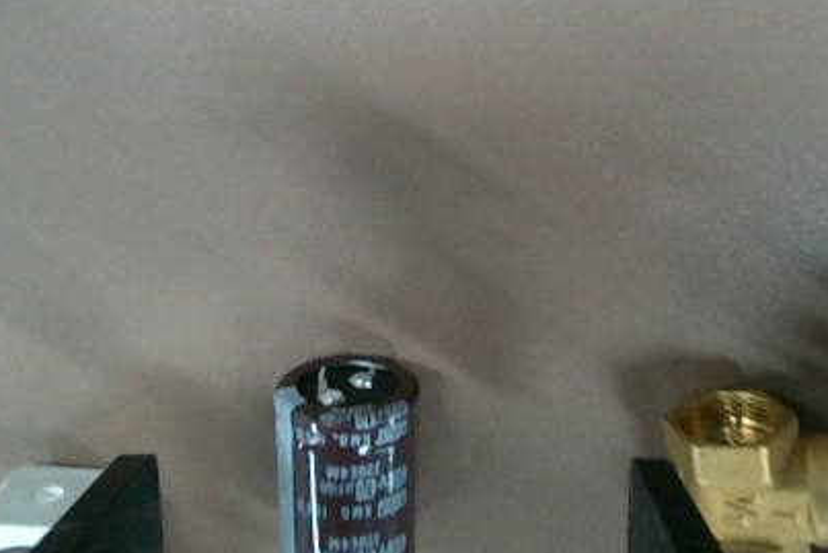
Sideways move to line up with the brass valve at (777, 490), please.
Right: 7.6 centimeters.
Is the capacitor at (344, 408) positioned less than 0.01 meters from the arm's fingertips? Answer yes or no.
No.
